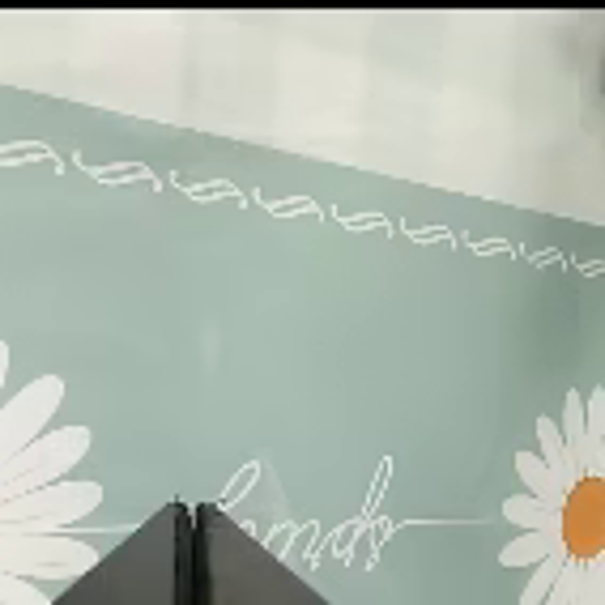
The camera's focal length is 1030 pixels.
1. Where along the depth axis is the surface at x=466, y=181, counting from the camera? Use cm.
41.5 centimetres.
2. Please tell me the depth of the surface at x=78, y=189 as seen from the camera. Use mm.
311 millimetres.
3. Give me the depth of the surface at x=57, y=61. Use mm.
307 millimetres.
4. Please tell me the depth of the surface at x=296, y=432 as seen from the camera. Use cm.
36.4 centimetres.
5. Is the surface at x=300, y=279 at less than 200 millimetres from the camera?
Nope.
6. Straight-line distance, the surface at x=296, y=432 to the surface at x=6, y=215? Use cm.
13.0 centimetres.
